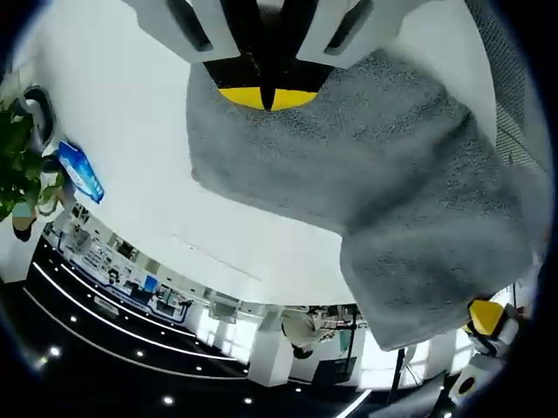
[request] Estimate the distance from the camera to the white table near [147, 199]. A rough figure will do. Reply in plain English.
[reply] The white table near [147, 199] is at a depth of 29 cm.
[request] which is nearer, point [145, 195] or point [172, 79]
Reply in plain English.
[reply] Of point [145, 195] and point [172, 79], the lower depth value goes to point [172, 79].
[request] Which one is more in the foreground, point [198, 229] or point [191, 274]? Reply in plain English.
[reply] Depth-wise, of point [198, 229] and point [191, 274], the nearer is point [198, 229].
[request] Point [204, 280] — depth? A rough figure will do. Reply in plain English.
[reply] The distance between the lens and point [204, 280] is 78 cm.
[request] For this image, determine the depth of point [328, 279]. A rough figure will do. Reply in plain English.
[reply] The range from the camera to point [328, 279] is 41 cm.
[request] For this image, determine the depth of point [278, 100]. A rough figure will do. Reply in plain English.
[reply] Point [278, 100] sits 9 cm from the camera.
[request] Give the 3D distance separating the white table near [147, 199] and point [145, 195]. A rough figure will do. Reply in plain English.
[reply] Point [145, 195] lies at a distance from the white table near [147, 199] of about 1 cm.
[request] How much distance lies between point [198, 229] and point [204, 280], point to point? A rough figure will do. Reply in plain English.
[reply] The direct distance between point [198, 229] and point [204, 280] works out to 60 cm.
